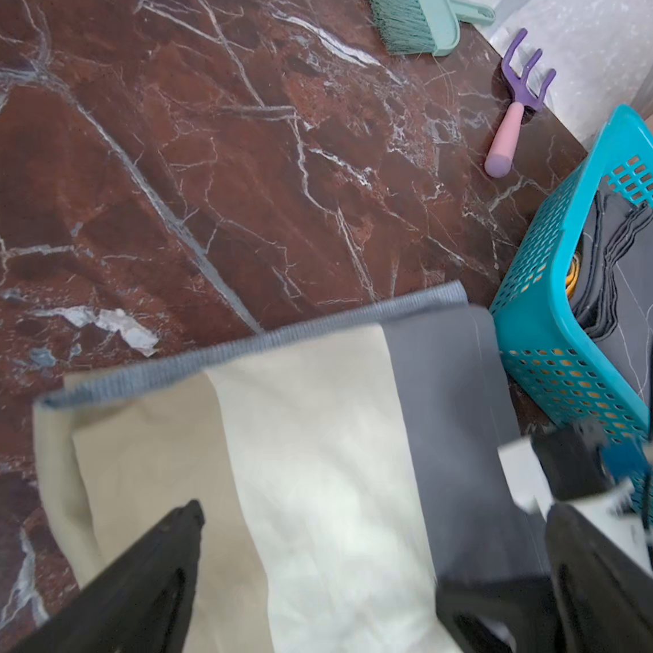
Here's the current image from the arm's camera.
By how much, and which way, is the teal basket at pixel (536,299) off to the side of the gripper? (in inches) No need to be exact. Leave out the unit. Positive means right. +4
how far ahead along the gripper direction is the pillowcase at pixel (310,443)
(in inches) No need to be exact. Leave out the unit. 4
Give me the depth of the teal basket at pixel (536,299). (in inches) No need to be exact. Leave out the unit. 10
